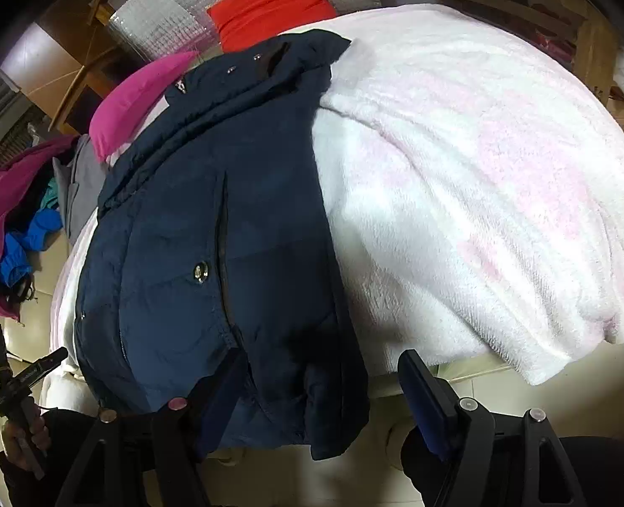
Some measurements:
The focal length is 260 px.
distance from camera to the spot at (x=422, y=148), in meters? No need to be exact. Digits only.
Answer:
0.13
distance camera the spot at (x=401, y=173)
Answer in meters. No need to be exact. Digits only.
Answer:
0.13
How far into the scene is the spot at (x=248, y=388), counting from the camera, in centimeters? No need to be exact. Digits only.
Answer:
12
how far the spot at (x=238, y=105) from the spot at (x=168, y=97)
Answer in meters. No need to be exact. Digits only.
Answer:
0.31
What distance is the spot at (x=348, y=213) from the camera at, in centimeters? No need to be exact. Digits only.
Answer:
14
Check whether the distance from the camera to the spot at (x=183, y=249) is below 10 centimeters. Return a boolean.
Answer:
False
